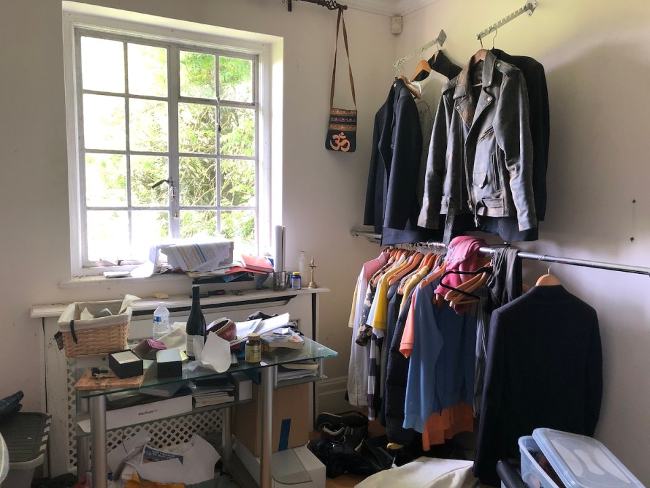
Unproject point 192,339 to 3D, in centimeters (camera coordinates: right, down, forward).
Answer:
(-48, 34, 175)

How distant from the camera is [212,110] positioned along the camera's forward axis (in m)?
2.72

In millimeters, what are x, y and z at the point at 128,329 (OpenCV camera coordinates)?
(-732, 316, 1805)

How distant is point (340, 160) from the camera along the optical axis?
290cm

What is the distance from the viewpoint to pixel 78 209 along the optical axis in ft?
7.96

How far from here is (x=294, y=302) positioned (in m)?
2.71

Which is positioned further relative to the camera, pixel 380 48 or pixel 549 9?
pixel 380 48

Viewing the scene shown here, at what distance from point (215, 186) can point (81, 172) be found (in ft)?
2.23

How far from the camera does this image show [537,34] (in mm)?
2119

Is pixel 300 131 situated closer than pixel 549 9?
No

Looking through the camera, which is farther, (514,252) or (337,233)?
(337,233)

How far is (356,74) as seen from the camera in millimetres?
2891

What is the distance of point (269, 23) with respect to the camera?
2609 millimetres

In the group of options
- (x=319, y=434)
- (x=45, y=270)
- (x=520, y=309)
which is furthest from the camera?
(x=319, y=434)

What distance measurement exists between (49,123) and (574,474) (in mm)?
2431

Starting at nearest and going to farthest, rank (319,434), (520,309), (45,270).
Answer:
(520,309) → (45,270) → (319,434)

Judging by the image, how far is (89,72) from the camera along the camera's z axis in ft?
7.97

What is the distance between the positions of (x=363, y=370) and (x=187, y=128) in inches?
63.5

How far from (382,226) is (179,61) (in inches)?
55.4

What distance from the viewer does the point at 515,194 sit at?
1.83 meters

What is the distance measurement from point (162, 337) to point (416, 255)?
50.0 inches

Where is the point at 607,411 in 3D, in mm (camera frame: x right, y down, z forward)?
(1088, 646, 1870)

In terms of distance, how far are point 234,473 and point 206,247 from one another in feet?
3.61
